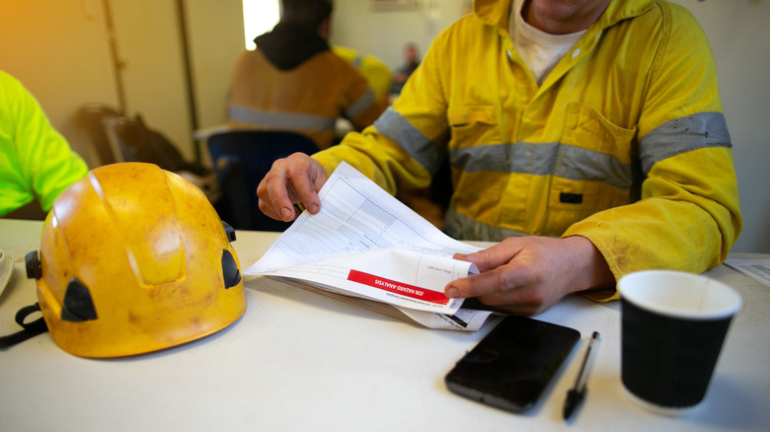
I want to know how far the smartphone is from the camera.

Roughly 0.49m

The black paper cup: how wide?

Roughly 0.07m

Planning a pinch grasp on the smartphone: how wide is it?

Roughly 0.07m

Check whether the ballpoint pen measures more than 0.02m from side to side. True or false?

False

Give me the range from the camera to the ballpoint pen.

Roughly 0.46m

